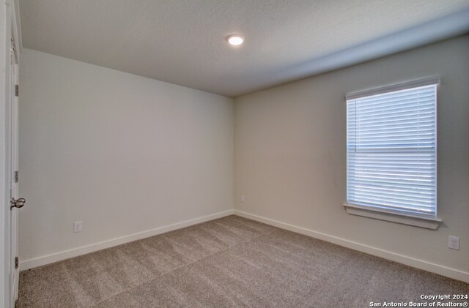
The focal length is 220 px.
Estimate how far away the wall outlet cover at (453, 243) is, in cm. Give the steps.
Endpoints: (453, 236), (453, 249)
True span ≈ 13.6 cm
Span in pixels = 249 − 236 = 13 px
Depth = focal length × true span ÷ span in pixels = 220 × 13.6 ÷ 13 = 230.2 cm
